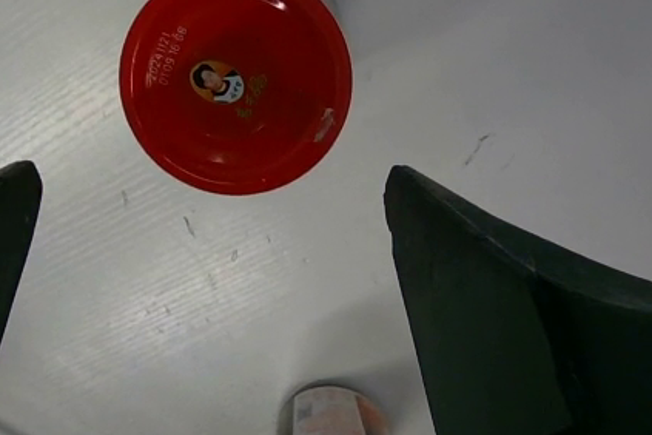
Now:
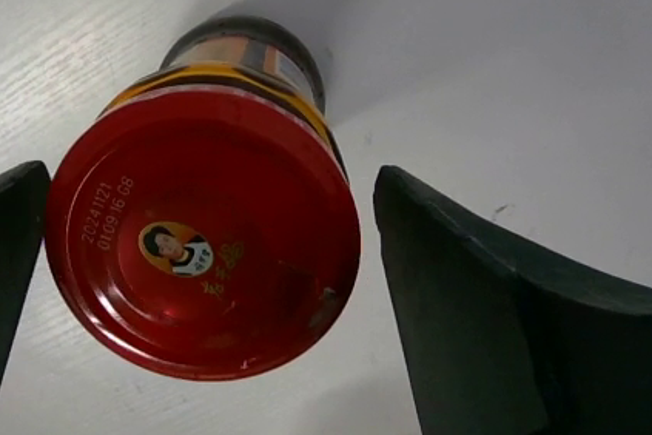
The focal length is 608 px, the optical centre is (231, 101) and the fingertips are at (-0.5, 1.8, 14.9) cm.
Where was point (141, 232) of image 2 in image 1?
[191, 70]
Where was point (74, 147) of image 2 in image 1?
[140, 7]
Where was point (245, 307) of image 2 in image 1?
[267, 129]
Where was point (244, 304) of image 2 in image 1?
[266, 126]
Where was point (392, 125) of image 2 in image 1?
[389, 66]
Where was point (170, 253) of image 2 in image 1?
[212, 85]
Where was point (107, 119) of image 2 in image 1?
out of view
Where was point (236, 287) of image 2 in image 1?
[261, 112]
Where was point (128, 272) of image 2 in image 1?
[181, 103]
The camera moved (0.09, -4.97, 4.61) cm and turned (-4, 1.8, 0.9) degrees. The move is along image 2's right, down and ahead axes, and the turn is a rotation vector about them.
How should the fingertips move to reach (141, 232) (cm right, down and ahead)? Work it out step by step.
Same point in image 1: (191, 70)
Lens distortion: small
With the camera's turn undone = (191, 70) rotated by (4, -1.8, -0.9) degrees = (171, 28)
Disparity in y = 28 - 232 = -204 px
Pixels from centre = 28 - 101 = -73 px
Depth = (focal length × move down - pixels from centre × move ahead) / disparity = (608 × (-4.97) - (-73) × 4.61) / (-204) = (-3021.76 - (-336.53)) / (-204) = -2685.23 / (-204) = 13.2 cm
Right of the camera = (x - centre x) × depth / focal length = (141 - 231) × 13.2 / 608 = -2.0 cm
Down from the camera = (y - centre y) × depth / focal length = (232 - 101) × 13.2 / 608 = 2.8 cm
From the fingertips = (right, down, depth) - fingertips = (-2.0, 2.8, 13.2) - (-0.5, 1.8, 14.9) = (-1.5, 1.0, -1.7) cm
Would closing now pinch that exact spot? yes
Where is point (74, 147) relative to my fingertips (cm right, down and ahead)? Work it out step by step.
Same point in image 1: (140, 7)
Lens distortion: small
With the camera's turn undone = (140, 7) rotated by (4, -1.8, -0.9) degrees = (117, -36)
Disparity in y = -36 - 147 = -183 px
Pixels from centre = -36 - 101 = -137 px
Depth = (focal length × move down - pixels from centre × move ahead) / disparity = (608 × (-4.97) - (-137) × 4.61) / (-183) = (-3021.76 - (-631.57)) / (-183) = -2390.19 / (-183) = 13.1 cm
Right of the camera = (x - centre x) × depth / focal length = (74 - 231) × 13.1 / 608 = -3.4 cm
Down from the camera = (y - centre y) × depth / focal length = (147 - 101) × 13.1 / 608 = 1.0 cm
From the fingertips = (right, down, depth) - fingertips = (-3.4, 1.0, 13.1) - (-0.5, 1.8, 14.9) = (-2.9, -0.8, -1.8) cm
Would closing now pinch that exact spot? no
